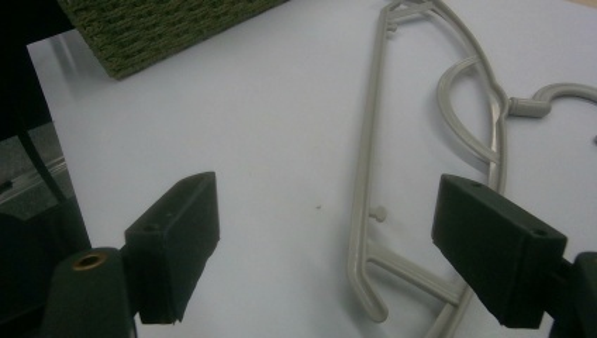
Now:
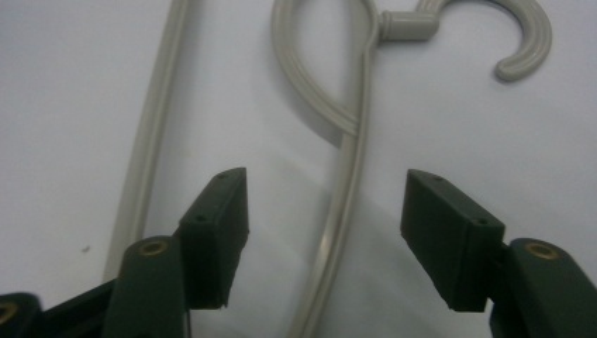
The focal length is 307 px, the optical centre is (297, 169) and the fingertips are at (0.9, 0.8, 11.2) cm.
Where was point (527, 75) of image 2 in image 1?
out of view
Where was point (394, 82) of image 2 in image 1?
[519, 140]
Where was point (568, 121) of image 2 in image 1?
out of view
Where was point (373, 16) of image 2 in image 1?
[505, 99]
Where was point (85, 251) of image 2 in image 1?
[318, 208]
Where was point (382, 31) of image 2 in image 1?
[510, 109]
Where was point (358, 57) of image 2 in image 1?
[494, 122]
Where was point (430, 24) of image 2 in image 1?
[544, 107]
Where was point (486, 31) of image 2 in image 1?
[586, 117]
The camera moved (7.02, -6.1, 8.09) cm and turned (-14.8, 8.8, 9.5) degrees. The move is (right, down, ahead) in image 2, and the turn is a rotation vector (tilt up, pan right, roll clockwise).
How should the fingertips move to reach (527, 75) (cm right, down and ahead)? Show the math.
Same point in image 1: out of view, so can't triangulate
Estimated depth ≈ 14.0 cm
Right of the camera ≈ 10.6 cm
Down from the camera ≈ -4.4 cm
Offset = (right, down, depth) - fingertips = (10.6, -4.4, 14.0) - (0.9, 0.8, 11.2) = (9.7, -5.2, 2.8) cm
Would closing now pinch that exact spot? no
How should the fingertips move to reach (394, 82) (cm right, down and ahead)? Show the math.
Same point in image 1: (519, 140)
Lens distortion: small
Without the rotation = (519, 140) rotated by (14.8, -8.8, -9.5) degrees = (453, 30)
Shift in x = 453 - 394 = 59 px
Pixels from centre = 453 - 297 = 156 px
Depth = (focal length * move right - pixels from centre * move ahead) / shift = (307 * 7.02 - 156 * 8.09) / 59 = (2155.14 - 1262.04) / 59 = 893.1 / 59 = 15.1 cm
Right of the camera = (x - centre x) * depth / focal length = (394 - 297) * 15.1 / 307 = 4.8 cm
Down from the camera = (y - centre y) * depth / focal length = (82 - 169) * 15.1 / 307 = -4.3 cm
Offset = (right, down, depth) - fingertips = (4.8, -4.3, 15.1) - (0.9, 0.8, 11.2) = (3.9, -5.1, 3.9) cm
Would closing now pinch that exact spot? no
